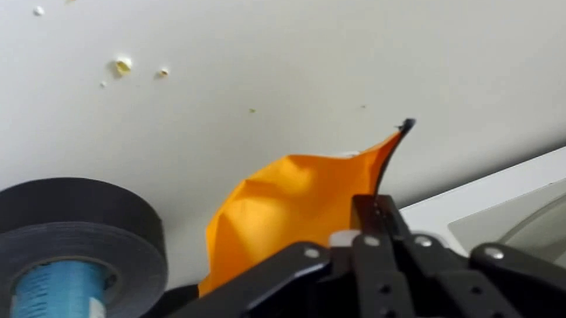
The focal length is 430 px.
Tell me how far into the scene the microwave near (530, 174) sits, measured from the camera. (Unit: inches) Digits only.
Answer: 18.1
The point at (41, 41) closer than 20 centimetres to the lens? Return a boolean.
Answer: False
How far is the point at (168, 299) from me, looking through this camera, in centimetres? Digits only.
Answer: 47.2
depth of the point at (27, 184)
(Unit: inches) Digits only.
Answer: 13.3
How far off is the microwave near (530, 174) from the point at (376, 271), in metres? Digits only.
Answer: 0.432
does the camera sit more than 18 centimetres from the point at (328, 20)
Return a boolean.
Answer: True
